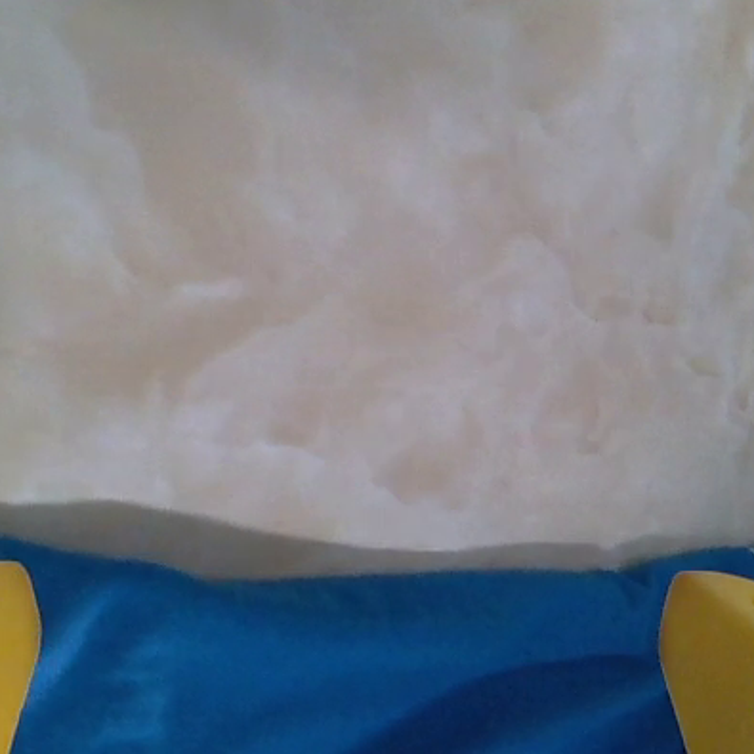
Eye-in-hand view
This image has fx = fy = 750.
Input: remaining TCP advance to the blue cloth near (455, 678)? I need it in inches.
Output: 2.9in
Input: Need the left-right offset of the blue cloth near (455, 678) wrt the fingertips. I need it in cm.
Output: Right: 3.0cm
